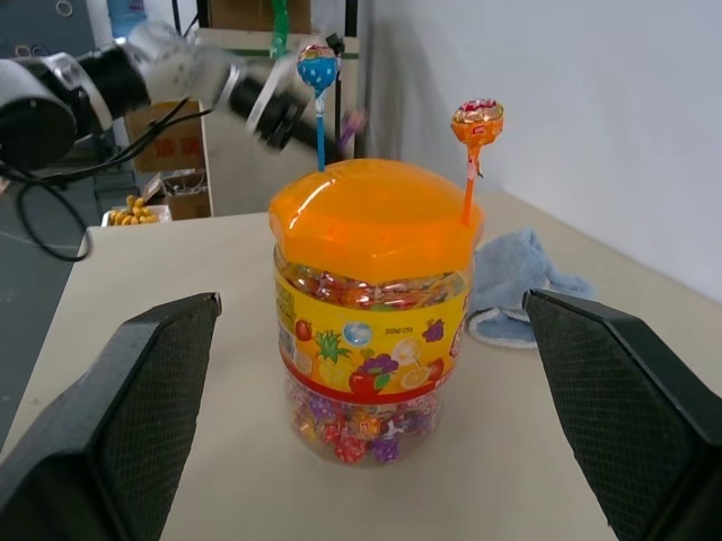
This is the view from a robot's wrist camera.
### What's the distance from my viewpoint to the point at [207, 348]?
The camera is 9.4 cm from the point at [207, 348].

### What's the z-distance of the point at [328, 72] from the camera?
Maybe 26.5 cm.

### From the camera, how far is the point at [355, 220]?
Looks like 25.8 cm.

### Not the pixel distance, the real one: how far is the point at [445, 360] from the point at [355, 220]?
It comes to 11.9 cm.

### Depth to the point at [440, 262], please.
I'd estimate 25.9 cm.

